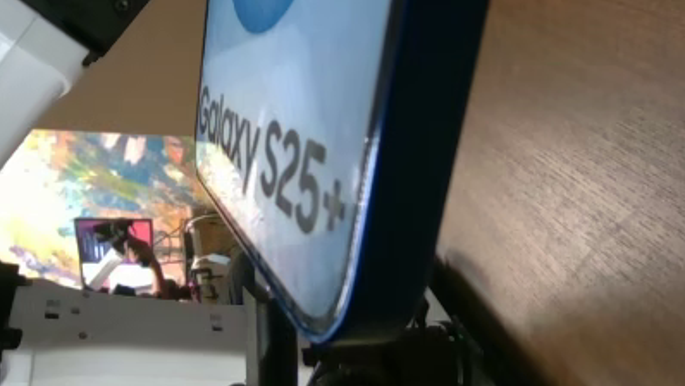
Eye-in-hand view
Input: Hey, which is nearer the camera, the surface at 446,328 or the surface at 4,274? Tell me briefly.
Output: It's the surface at 4,274.
Input: Distance of the surface at 517,14 relative to the surface at 43,190? Tell me briefly.
Output: ~213.1 cm
Input: Determine whether the surface at 185,109 is located at a distance greater than 30 cm from the camera. True or false?
Output: true
Input: Compute the norm of the vector from the surface at 61,37 to the surface at 446,328. Tell me briefly.
Output: Close to 36.1 cm.
Input: Quick one: depth of the surface at 517,14? Tell me briefly.
Output: Roughly 43.8 cm.
